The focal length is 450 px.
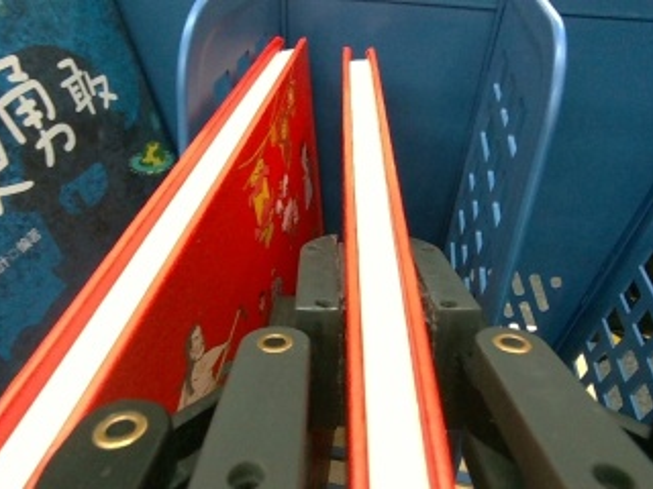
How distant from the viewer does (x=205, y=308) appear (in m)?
0.081

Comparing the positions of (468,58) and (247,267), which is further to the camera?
(468,58)

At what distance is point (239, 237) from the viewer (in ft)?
0.344

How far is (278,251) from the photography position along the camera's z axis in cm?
12.9

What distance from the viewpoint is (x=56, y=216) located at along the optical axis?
0.501 feet

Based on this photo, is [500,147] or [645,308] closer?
[500,147]

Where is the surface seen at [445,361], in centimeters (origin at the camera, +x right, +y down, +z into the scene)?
(2.0, 2.0, 7.4)

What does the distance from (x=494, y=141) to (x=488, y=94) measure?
29mm

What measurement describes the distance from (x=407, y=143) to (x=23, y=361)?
0.165m

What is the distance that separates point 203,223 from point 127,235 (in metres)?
0.012

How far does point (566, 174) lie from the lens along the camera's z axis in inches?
7.48

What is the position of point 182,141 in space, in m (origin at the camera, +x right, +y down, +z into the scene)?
(-0.035, -0.025, 0.107)

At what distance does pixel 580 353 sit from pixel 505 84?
169 mm

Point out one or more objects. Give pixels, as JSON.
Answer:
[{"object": "red book", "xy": [384, 255]}]

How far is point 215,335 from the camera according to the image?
0.083 meters

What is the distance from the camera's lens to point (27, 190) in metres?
0.142

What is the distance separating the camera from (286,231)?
0.471ft

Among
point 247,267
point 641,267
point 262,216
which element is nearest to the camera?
point 247,267
